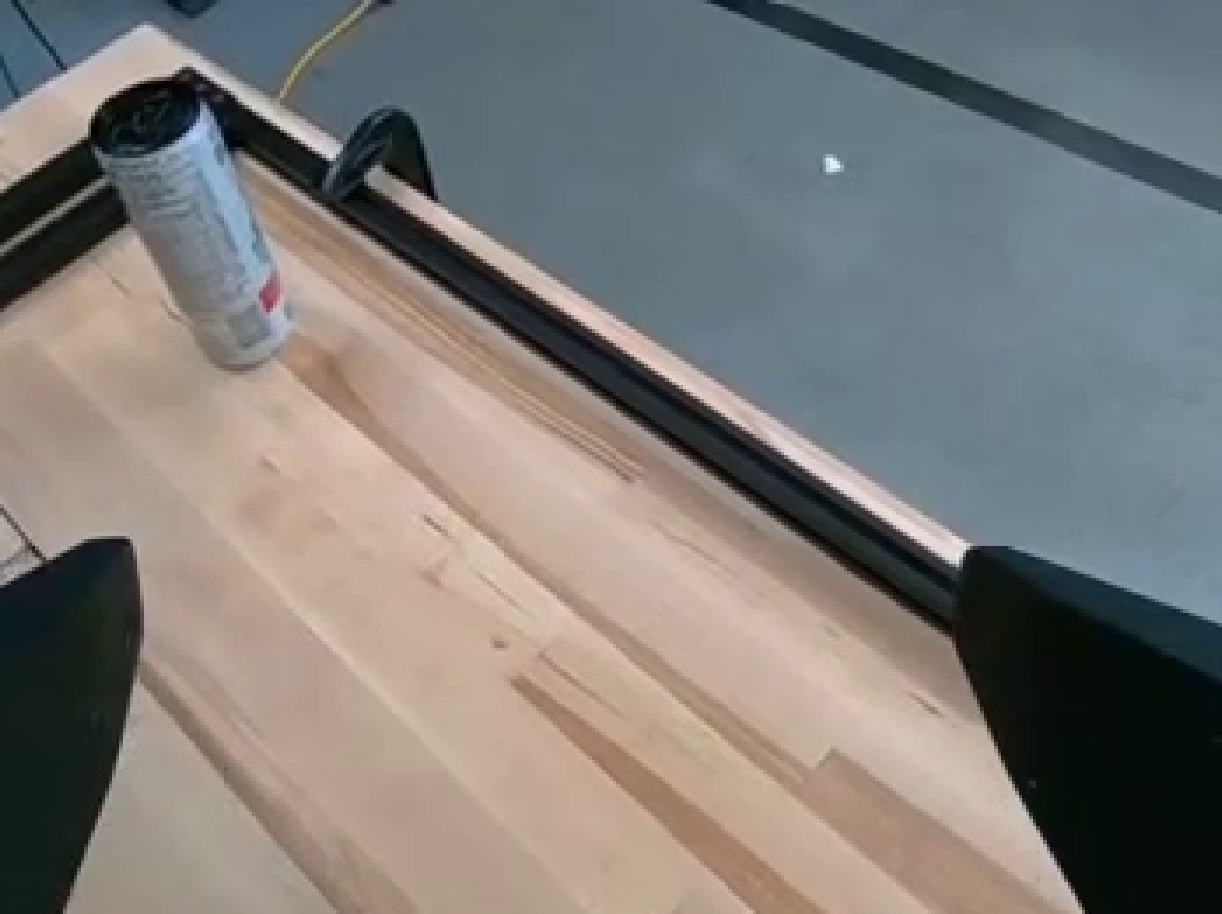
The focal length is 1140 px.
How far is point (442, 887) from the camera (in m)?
0.45
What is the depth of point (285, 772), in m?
0.48
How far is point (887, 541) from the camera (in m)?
0.49
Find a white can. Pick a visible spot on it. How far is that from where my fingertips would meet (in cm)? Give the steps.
Where the fingertips would meet: pixel (579, 586), depth ≈ 10.9 cm
White can: pixel (155, 141), depth ≈ 52.2 cm
Ahead = object depth - fingertip depth = 52.2 - 10.9 = 41.3 cm
Right of the fingertips ≈ -15.5 cm
Down from the fingertips ≈ -13.5 cm
Distance = sqrt(ahead^2 + right^2 + down^2) = sqrt(41.3^2 + (-15.5)^2 + (-13.5)^2) = 46.1 cm
